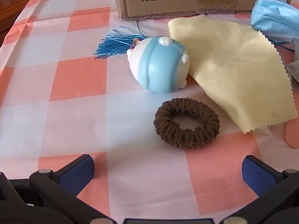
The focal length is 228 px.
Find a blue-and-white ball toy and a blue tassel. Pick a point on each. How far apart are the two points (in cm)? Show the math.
Blue-and-white ball toy: pixel (159, 67), depth ≈ 16.2 cm
Blue tassel: pixel (113, 43), depth ≈ 23.1 cm
Gap in the image plane ≈ 6.4 cm
Depth gap = 23.1 - 16.2 = 6.9 cm
Total distance = √(gap in the image plane² + depth gap²) = √(6.4² + 6.9²) = 9.4 cm
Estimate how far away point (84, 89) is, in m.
0.194
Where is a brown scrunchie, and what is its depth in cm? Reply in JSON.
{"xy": [186, 124], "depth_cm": 16.6}
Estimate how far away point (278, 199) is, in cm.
6.8
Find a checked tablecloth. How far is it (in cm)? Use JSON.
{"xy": [56, 87], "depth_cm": 19.4}
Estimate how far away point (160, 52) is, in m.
0.161
